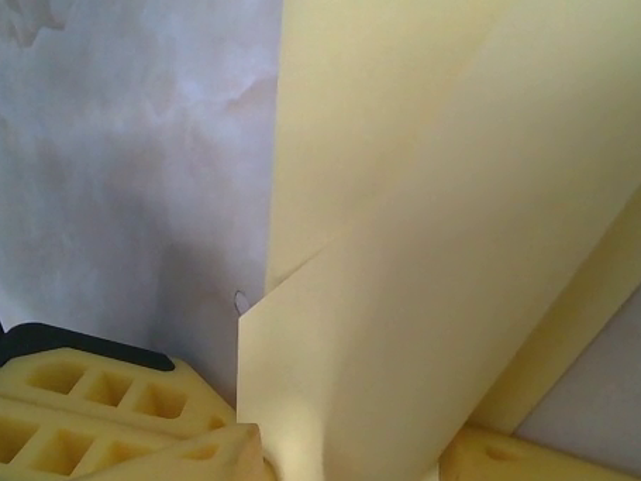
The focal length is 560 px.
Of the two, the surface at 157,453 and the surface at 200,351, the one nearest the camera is the surface at 157,453.
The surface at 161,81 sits 13 centimeters from the camera.
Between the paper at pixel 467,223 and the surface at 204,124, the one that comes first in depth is the paper at pixel 467,223.
